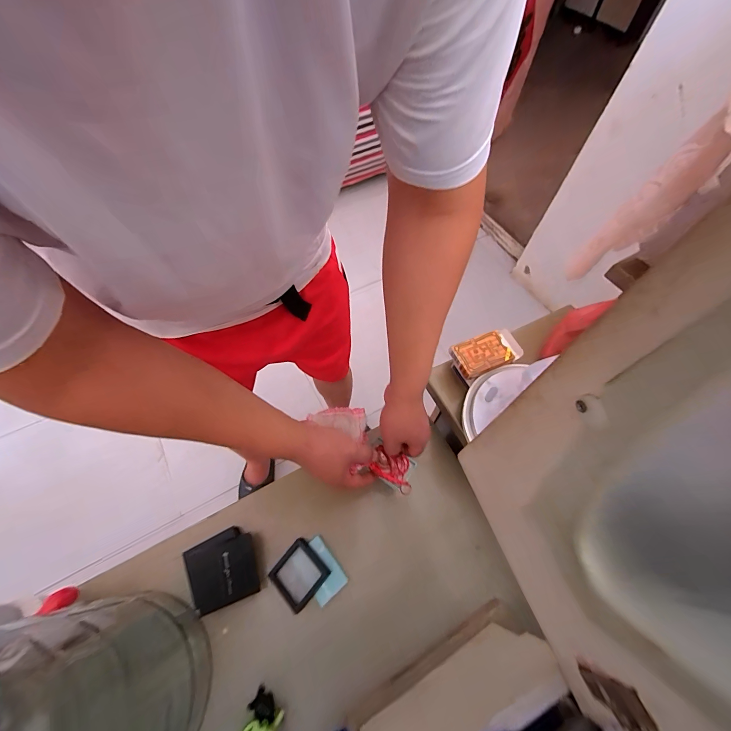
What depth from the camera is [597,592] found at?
197 mm

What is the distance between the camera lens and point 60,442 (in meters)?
1.029

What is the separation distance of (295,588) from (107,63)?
56.9 cm

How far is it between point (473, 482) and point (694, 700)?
0.621 ft

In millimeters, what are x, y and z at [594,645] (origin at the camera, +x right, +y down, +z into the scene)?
(155, 190, 219)

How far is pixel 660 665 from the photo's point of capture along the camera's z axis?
168 mm

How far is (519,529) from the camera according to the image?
26.6 cm

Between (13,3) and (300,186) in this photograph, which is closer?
(13,3)

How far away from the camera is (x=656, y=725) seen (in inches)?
7.31

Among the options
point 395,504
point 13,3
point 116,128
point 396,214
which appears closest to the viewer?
point 13,3

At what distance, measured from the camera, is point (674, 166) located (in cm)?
41.8

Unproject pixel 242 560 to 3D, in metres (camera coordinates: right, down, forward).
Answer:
(-0.183, 0.291, 0.482)

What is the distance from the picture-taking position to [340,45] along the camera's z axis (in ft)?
0.528

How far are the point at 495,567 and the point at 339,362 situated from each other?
0.504 m

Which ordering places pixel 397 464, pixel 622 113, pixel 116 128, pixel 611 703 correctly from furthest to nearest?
1. pixel 622 113
2. pixel 397 464
3. pixel 611 703
4. pixel 116 128

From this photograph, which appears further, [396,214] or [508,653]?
[508,653]

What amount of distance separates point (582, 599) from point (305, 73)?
1.187ft

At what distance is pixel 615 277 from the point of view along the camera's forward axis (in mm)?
598

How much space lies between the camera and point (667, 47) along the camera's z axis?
754 millimetres

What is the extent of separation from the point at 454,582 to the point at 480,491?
34.3 cm

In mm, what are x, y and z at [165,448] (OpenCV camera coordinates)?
(-735, 303, 1184)

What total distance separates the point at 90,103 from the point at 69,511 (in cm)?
117.6

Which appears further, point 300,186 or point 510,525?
point 510,525
